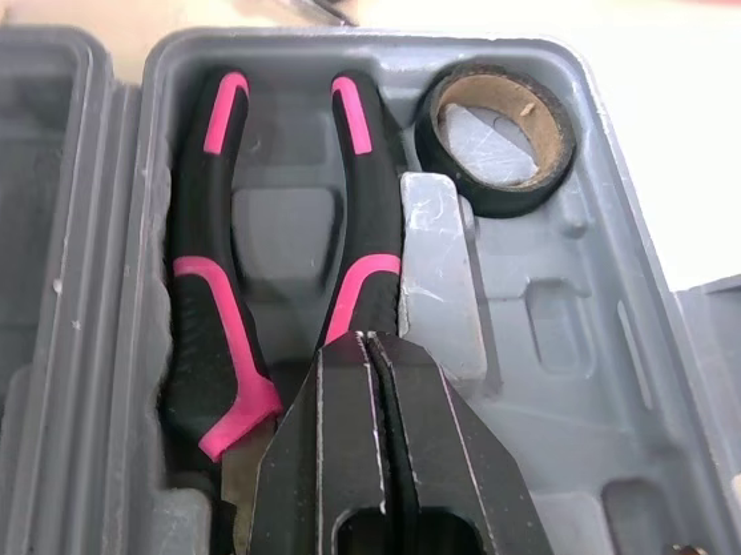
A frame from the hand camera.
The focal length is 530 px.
<question>Looking at the tape roll, how wide is it?
(a) 4.3 inches
(b) 2.6 inches
(c) 7.1 inches
(d) 1.6 inches</question>
<answer>d</answer>
<question>Of the pliers and the tape roll, which has the smaller depth?
(a) the tape roll
(b) the pliers</question>
<answer>b</answer>
